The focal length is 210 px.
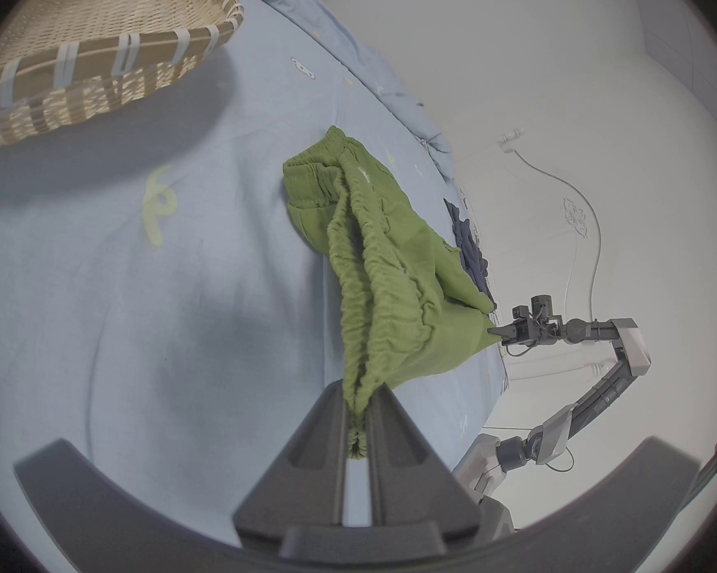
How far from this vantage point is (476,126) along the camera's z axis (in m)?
1.186

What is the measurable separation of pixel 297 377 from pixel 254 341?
1.56 inches

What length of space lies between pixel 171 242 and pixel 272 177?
0.323 feet

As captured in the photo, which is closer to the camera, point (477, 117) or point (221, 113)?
point (221, 113)

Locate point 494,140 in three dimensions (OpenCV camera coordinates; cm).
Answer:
(90.7, -95.4, 107.7)

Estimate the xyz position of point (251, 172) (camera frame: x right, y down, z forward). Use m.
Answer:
(-0.085, -0.090, 0.143)

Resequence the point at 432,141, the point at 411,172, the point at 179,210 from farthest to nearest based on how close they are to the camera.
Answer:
the point at 432,141, the point at 411,172, the point at 179,210

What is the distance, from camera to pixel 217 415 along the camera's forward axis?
0.304ft

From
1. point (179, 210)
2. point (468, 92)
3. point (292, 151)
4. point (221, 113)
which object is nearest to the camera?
point (179, 210)

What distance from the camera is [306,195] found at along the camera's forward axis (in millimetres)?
143

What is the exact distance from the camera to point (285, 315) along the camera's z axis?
0.144m

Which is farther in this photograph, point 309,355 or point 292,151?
point 292,151

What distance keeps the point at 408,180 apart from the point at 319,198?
37.1cm

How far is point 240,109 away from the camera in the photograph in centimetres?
14.1

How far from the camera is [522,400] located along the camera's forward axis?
67.9cm

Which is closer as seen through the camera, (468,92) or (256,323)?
(256,323)

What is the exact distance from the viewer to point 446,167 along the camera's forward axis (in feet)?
2.788

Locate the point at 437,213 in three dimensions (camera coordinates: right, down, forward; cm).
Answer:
(22.2, -20.2, 55.5)

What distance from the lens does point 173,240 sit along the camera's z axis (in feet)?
0.313

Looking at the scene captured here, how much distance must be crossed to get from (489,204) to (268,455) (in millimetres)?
1365

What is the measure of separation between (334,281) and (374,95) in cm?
63.8

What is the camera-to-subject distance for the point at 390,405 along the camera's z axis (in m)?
0.074
